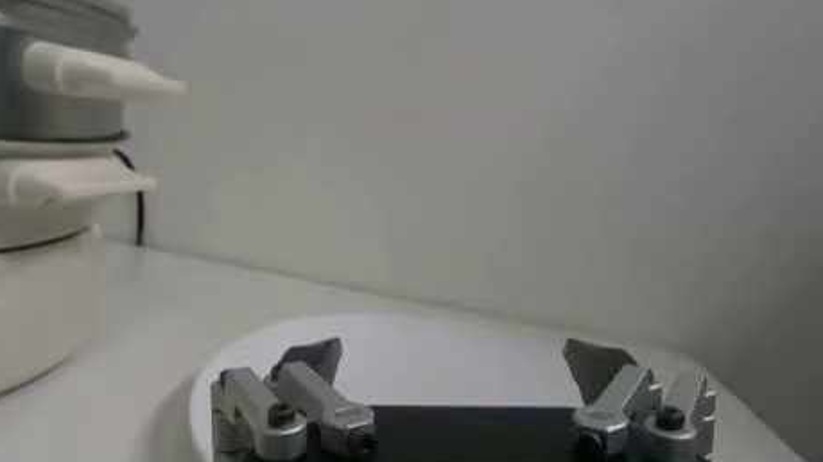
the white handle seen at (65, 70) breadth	0.024 meters.
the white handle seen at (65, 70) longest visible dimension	0.089 meters.
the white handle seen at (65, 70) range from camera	0.293 meters.
